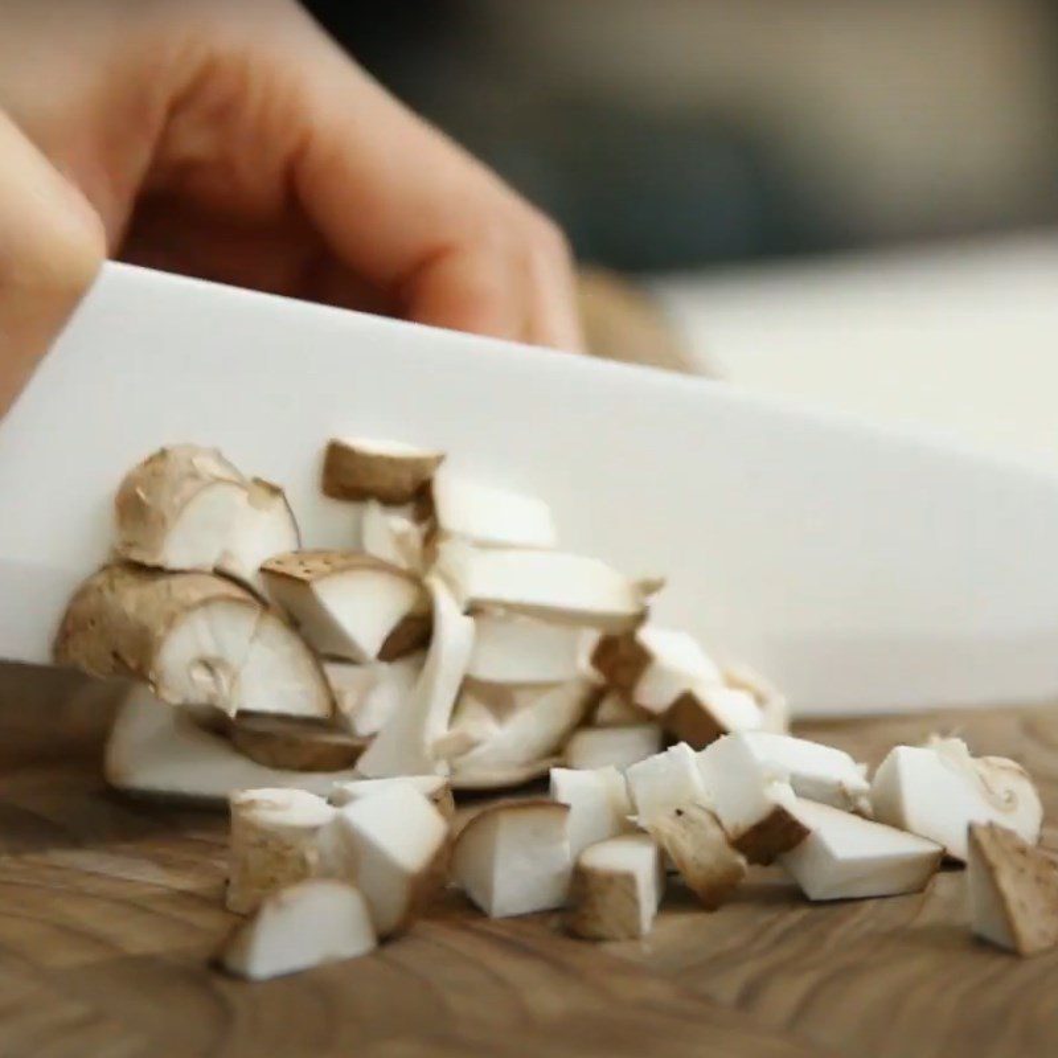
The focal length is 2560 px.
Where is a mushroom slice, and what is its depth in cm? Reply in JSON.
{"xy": [192, 643], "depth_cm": 31.2}
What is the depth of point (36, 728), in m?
0.365
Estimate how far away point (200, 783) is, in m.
0.329
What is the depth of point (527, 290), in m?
0.426
